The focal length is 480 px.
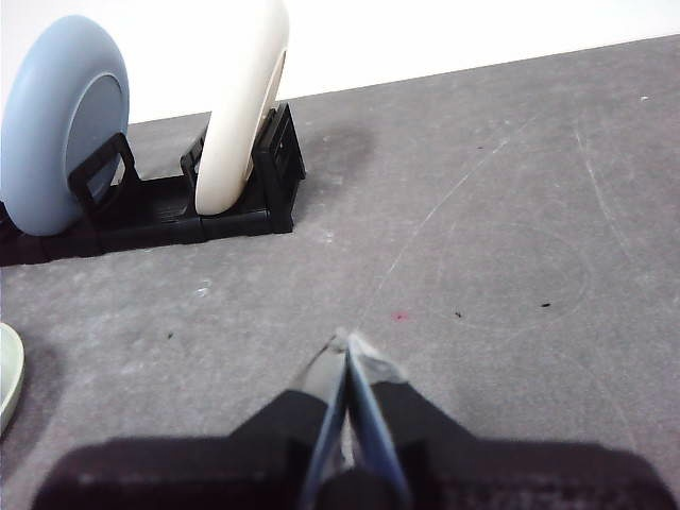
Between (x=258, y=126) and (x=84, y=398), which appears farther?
(x=258, y=126)

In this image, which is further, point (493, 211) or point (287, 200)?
point (287, 200)

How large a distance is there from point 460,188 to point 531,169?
0.068 meters

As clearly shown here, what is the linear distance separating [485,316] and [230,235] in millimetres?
237

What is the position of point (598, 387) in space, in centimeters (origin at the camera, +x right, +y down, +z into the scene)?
(12.6, 6.7, 24.2)

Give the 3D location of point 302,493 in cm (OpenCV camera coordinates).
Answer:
(-0.7, 3.5, 6.9)

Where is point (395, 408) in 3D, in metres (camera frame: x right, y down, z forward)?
(0.009, 0.029, 0.089)

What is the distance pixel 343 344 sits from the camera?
5.06 inches

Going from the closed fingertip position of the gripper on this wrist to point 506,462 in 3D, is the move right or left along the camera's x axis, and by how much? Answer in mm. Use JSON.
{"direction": "right", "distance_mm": 18}

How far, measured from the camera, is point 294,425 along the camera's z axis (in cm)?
8.2

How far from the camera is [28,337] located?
1.175 feet

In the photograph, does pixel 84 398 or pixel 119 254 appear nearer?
pixel 84 398

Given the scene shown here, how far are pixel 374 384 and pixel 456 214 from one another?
31.4cm

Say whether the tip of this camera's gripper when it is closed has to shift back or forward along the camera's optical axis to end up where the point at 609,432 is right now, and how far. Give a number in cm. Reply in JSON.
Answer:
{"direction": "forward", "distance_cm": 8.8}

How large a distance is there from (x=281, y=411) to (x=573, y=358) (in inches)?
8.61

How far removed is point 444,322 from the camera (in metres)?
0.298

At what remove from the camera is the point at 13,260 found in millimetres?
448

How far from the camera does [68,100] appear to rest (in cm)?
36.6

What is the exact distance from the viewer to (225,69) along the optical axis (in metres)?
0.335

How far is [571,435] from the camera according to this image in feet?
0.734

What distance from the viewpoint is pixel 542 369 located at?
25.6 centimetres

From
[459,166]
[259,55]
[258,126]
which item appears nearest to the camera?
[259,55]

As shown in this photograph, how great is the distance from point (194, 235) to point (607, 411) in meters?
0.337

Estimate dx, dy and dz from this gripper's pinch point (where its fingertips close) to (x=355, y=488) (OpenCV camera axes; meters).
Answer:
(0.002, 0.024, -0.031)

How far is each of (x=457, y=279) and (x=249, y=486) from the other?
0.289 metres

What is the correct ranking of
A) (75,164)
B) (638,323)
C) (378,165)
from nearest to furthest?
(638,323) < (75,164) < (378,165)

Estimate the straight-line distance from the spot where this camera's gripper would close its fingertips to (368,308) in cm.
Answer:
18.8
